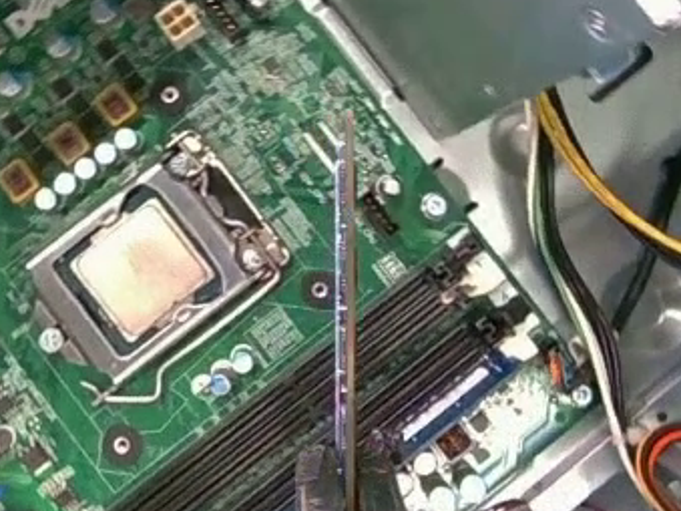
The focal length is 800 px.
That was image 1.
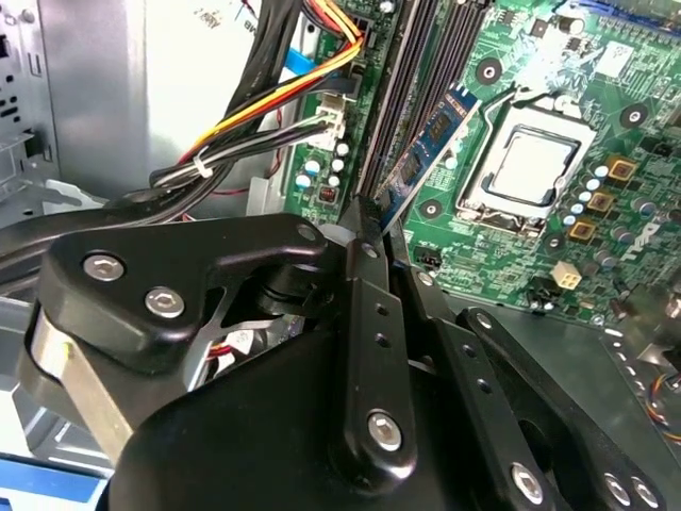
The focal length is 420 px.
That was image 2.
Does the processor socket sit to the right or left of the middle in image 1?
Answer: left
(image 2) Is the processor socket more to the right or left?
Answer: right
